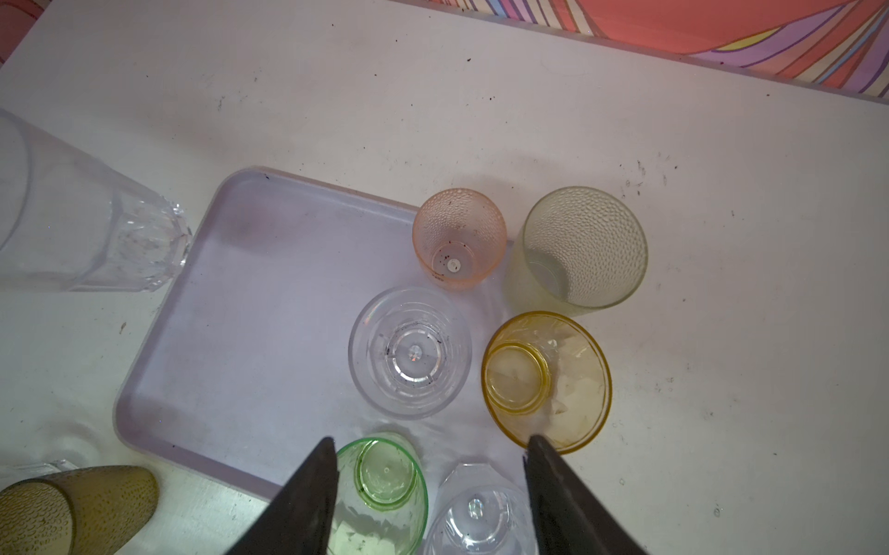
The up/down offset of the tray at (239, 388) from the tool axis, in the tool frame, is 13.1cm down.
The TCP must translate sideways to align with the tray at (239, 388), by 17.2cm to the left.
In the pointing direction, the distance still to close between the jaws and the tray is 15.7cm.
